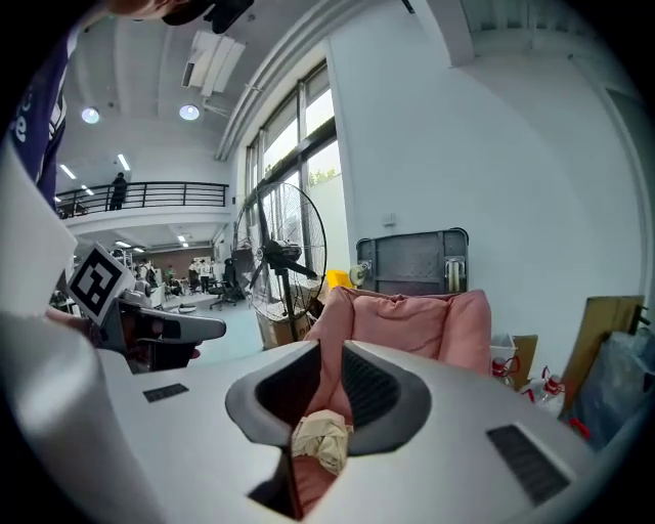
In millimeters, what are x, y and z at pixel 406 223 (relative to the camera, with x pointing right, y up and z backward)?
(557, 288, -1025)

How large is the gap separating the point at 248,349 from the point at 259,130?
16.916 feet

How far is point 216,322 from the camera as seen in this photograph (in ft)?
0.478

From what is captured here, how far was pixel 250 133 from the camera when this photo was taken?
3.301 meters

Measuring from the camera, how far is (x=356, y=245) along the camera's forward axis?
1113 mm

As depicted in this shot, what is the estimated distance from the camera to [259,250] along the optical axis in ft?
2.683

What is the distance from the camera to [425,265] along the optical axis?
0.788m

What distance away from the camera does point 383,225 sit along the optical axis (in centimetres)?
115.3

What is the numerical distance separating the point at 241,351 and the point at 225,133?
214.40 inches

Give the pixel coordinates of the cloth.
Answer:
(319, 439)

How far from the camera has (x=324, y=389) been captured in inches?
20.56

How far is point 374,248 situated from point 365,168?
738mm

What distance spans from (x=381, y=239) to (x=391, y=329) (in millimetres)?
619

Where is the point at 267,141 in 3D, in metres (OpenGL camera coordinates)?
(-1.559, 3.081, -3.152)

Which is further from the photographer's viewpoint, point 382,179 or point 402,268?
point 382,179

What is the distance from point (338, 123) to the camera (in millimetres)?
1317

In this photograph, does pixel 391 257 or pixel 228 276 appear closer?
pixel 391 257
